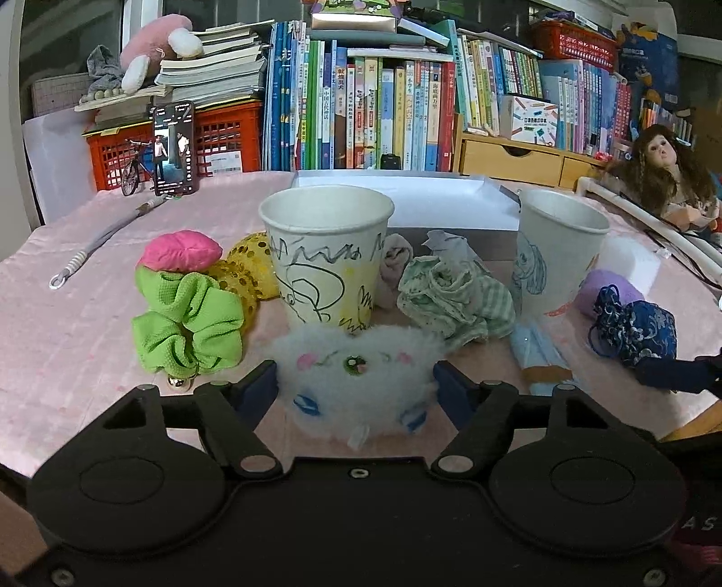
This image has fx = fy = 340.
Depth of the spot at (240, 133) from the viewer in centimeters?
It's roughly 53.4 cm from the lens.
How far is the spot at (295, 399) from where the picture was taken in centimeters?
Approximately 13.6 cm.
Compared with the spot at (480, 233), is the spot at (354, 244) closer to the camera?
Yes
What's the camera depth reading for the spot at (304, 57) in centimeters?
The camera is 49.9 cm from the spot at (304, 57).
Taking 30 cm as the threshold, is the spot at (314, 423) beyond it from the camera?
No
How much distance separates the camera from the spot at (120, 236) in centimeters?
The spot at (120, 236) sits about 35.8 cm away.
